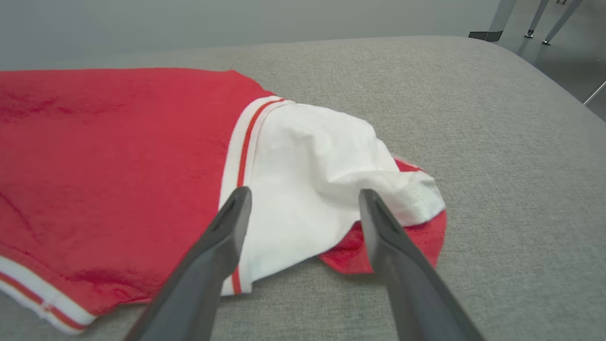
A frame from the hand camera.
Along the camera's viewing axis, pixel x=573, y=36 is 132.9 centimetres out.
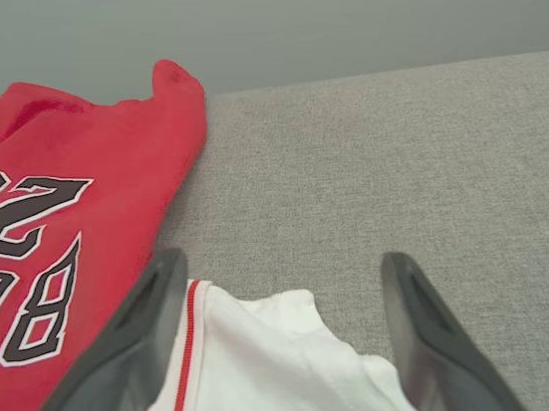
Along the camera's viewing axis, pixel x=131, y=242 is 23.3 centimetres out.
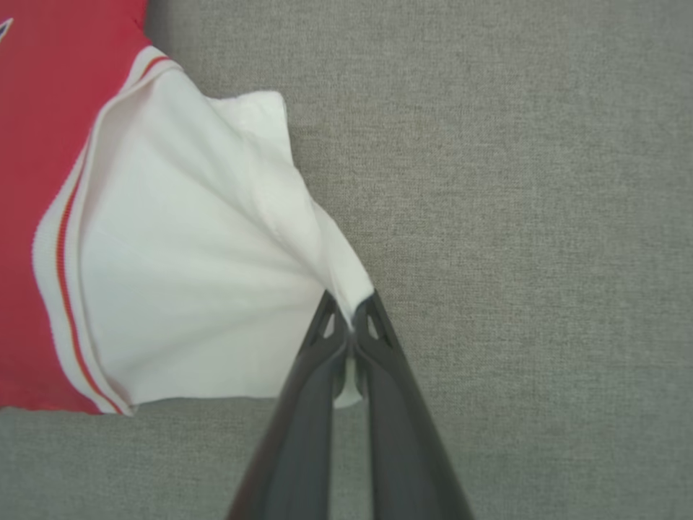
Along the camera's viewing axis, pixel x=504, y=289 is 15.7 centimetres out.
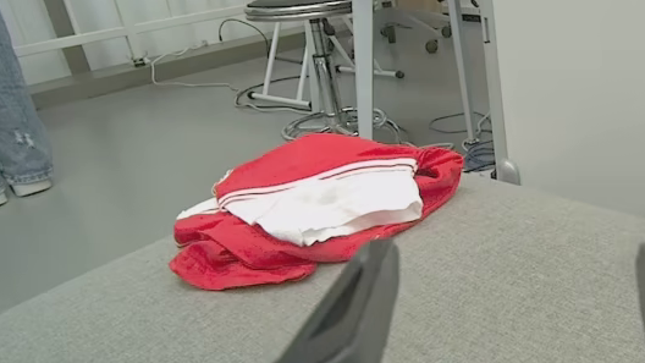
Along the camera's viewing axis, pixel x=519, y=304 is 34.9 centimetres out.
